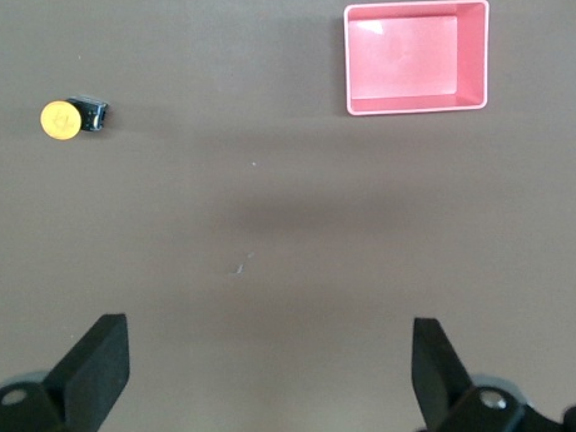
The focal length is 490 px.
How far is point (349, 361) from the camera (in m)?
0.631
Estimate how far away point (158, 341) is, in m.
0.616
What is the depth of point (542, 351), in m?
0.637
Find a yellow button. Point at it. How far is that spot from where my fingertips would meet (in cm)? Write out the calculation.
Where the fingertips would meet: pixel (275, 329), depth ≈ 16.4 cm
Yellow button: pixel (60, 119), depth ≈ 48.4 cm
Ahead = object depth − fingertip depth = 48.4 − 16.4 = 32.0 cm
Right of the fingertips ≈ -23.7 cm
Down from the fingertips ≈ -9.4 cm
Total distance = √(ahead² + right² + down²) = √(32.0² + (-23.7)² + (-9.4)²) = 40.9 cm
